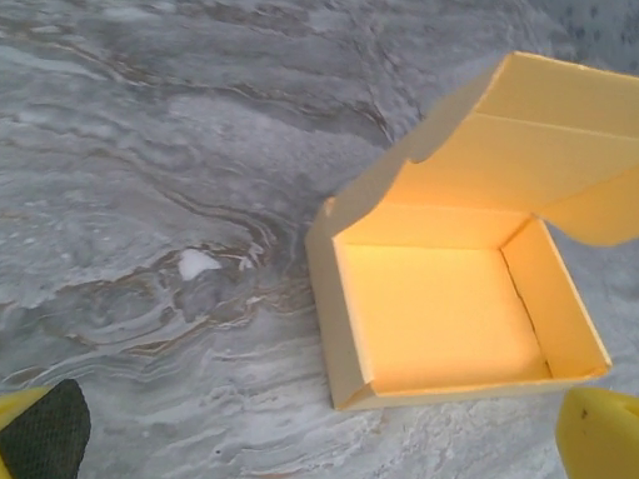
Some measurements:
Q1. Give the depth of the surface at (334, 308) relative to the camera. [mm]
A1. 249 millimeters

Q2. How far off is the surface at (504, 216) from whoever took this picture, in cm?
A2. 31.0 centimeters

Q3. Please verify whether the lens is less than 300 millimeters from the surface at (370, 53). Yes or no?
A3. no

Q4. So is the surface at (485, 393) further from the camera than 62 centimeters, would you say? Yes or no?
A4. no

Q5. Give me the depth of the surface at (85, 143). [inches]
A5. 11.2 inches

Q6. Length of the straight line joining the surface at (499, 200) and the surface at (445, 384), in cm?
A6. 10.9 centimeters

